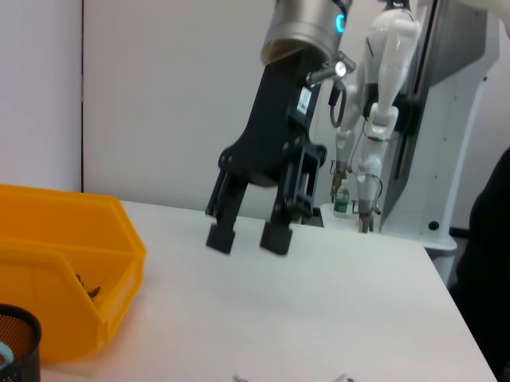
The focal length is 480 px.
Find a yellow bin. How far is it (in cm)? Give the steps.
Location: (69, 243)
Endpoints: (72, 192), (72, 358)
Size in pixels = 358 − 192 = 166 px
Actual size ≈ 16.9 cm
Depth = focal length × actual size ÷ size in pixels = 480 × 16.9 ÷ 166 = 48.9 cm
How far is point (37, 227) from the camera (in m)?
0.523
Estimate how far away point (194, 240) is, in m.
0.718
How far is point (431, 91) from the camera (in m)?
1.879
